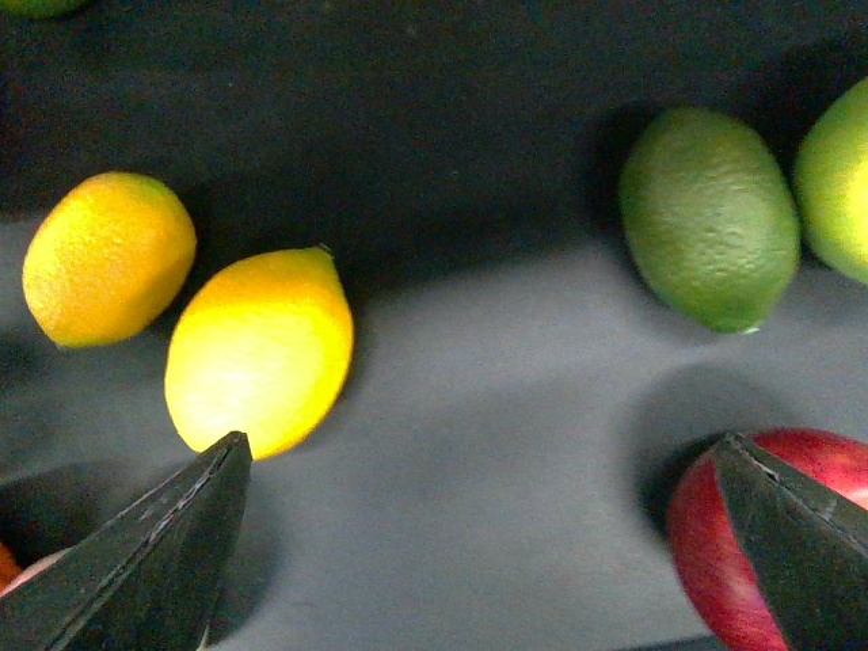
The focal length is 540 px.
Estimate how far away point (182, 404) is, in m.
0.190
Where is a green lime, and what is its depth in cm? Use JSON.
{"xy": [708, 219], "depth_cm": 18.2}
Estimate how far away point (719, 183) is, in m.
0.180
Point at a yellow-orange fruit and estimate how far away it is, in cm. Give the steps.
Position in the image: (110, 259)
Edge pixels: (41, 326), (174, 193)
Span in the image = sqrt((174 - 41)^2 + (326 - 193)^2) = 188 px
Physical span ≈ 7.3 cm
Depth = focal length * physical span / span in the image = 540 * 7.3 / 188 = 21.0 cm
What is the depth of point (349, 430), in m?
0.242
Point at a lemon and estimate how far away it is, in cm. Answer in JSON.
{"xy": [259, 353], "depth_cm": 18.5}
